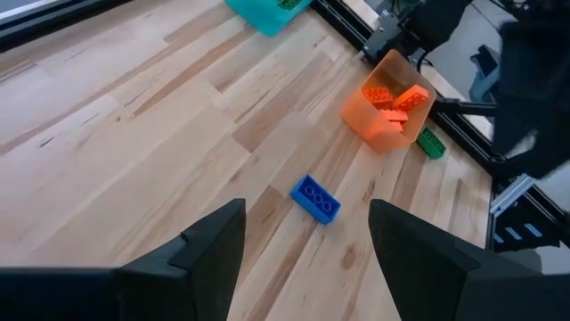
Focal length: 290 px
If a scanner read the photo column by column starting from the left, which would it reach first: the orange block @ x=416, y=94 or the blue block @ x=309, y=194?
the blue block

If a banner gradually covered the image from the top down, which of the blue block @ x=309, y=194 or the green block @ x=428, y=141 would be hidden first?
the green block

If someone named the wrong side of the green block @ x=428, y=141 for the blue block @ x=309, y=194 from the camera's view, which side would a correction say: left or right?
left

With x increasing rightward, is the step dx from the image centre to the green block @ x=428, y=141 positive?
yes

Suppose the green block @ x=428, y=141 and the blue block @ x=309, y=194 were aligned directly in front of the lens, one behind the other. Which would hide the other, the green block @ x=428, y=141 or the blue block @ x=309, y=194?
the blue block

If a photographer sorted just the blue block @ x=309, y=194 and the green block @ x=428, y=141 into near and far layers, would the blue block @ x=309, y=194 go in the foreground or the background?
the foreground

